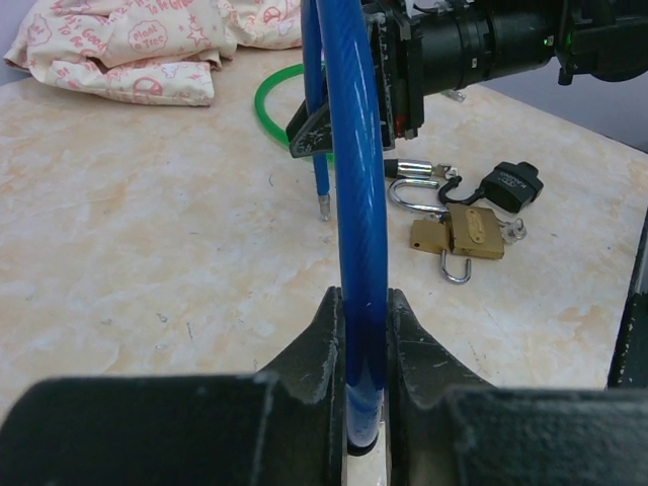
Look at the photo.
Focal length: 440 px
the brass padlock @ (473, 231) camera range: 413 mm
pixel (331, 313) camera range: 122 mm
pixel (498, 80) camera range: 722 mm
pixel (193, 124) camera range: 526 mm
